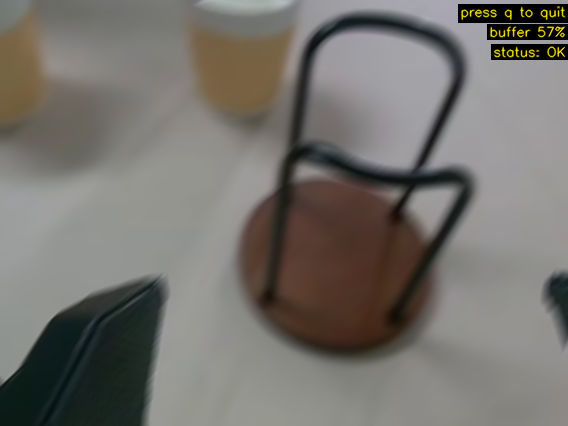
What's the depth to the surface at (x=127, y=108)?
approx. 13.5in

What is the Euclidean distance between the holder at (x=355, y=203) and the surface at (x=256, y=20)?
approx. 4.4in

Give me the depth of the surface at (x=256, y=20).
approx. 11.4in

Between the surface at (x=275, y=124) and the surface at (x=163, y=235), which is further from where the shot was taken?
the surface at (x=275, y=124)

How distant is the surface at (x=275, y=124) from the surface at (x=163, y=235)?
approx. 4.1in

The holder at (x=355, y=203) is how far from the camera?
approx. 12.3in

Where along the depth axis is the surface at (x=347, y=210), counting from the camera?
approx. 12.2in

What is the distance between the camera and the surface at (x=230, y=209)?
approx. 12.1in

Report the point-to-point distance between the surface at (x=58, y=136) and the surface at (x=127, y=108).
approx. 1.7in

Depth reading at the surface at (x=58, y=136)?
approx. 12.8in

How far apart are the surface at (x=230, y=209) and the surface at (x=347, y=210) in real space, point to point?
approx. 2.5in

